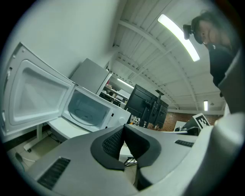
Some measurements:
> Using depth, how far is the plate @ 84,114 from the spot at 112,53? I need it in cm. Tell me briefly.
It's about 189 centimetres.
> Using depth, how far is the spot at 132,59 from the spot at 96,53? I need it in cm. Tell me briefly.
It's about 145 centimetres.
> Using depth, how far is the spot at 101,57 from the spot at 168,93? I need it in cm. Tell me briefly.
It's about 352 centimetres.
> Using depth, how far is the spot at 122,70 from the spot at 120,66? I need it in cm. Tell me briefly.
It's about 21 centimetres.
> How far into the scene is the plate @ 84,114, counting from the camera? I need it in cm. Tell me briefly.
46 centimetres from the camera.
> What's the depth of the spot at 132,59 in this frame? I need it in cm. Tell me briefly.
The camera is 201 centimetres from the spot at 132,59.
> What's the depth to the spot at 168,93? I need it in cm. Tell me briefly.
I'd say 275 centimetres.
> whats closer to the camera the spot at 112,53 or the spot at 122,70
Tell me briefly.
The nearer one is the spot at 112,53.
